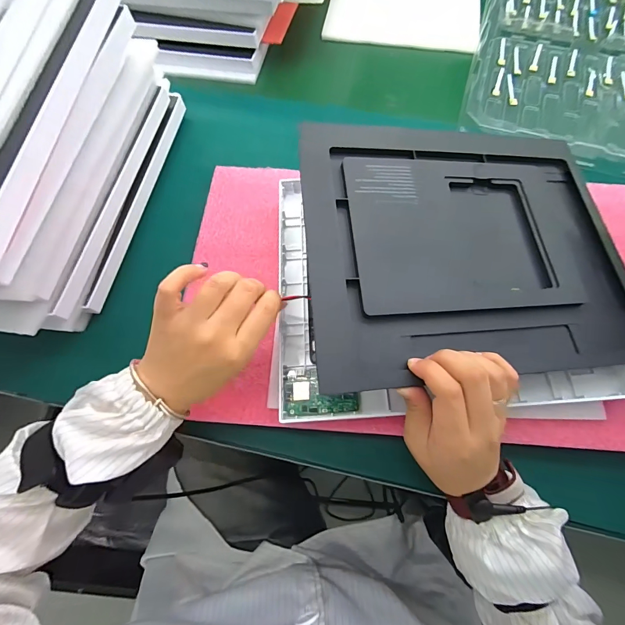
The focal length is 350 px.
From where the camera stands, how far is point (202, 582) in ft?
1.511

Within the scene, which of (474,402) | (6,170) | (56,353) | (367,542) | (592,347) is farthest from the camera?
(367,542)

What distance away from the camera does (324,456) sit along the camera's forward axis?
330 mm

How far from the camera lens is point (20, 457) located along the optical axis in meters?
0.276

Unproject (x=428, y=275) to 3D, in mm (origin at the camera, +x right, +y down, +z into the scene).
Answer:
(98, -32, 288)

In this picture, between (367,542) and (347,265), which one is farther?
(367,542)

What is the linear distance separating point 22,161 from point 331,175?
0.225 metres

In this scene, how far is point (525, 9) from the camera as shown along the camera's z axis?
0.521 metres

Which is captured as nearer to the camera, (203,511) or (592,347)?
(592,347)

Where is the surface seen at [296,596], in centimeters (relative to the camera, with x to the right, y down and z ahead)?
(-1.2, 25.2, 33.1)

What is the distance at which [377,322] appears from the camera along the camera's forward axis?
10.60 inches

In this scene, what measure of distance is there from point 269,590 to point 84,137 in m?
0.453

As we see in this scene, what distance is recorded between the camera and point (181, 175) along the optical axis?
47.3 centimetres

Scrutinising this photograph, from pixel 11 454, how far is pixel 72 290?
6.04 inches

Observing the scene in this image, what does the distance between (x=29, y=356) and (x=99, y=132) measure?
0.787 feet

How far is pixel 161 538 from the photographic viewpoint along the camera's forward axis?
21.55 inches

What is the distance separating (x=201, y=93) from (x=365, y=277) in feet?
1.401

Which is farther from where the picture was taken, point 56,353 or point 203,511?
point 203,511

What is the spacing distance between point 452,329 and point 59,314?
1.180 feet

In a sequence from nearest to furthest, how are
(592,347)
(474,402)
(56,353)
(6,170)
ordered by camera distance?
(474,402) < (6,170) < (592,347) < (56,353)

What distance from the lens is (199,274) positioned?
25.9cm

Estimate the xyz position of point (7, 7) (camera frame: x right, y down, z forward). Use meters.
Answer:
(-0.226, -0.229, 0.274)

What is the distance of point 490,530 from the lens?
0.860ft
